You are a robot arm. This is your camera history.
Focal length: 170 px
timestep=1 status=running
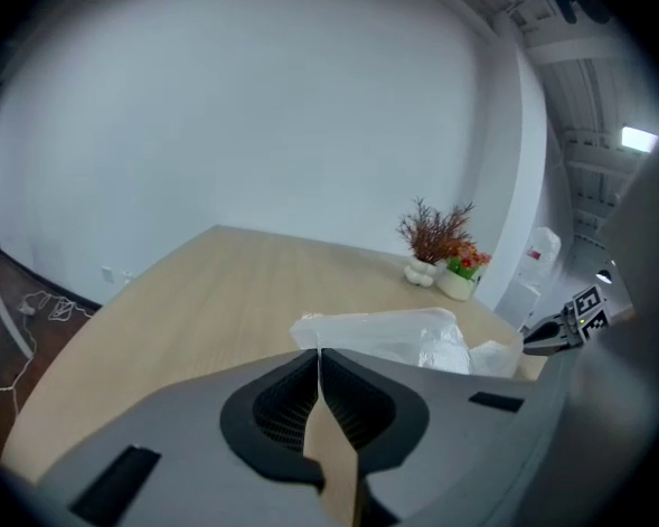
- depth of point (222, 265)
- roughly 0.34 meters
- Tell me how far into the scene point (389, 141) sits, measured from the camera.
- roughly 0.65 meters
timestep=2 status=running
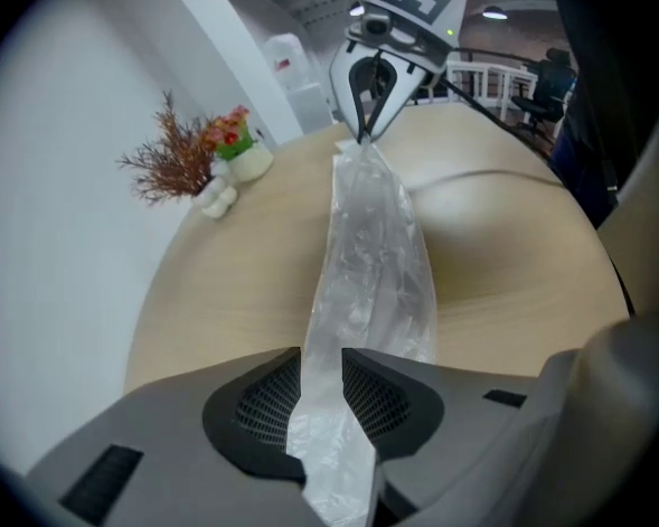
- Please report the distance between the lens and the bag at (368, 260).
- roughly 0.16 meters
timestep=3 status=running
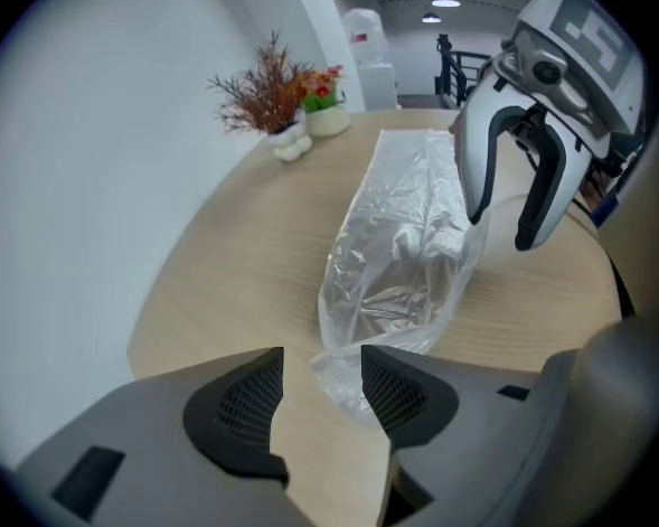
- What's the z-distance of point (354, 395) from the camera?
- roughly 0.14 meters
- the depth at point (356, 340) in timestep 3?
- roughly 0.17 meters
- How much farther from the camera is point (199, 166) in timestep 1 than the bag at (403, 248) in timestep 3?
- 0.32 meters
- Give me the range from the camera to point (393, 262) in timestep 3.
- roughly 0.20 meters
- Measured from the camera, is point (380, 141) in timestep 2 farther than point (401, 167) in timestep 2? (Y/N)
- Y
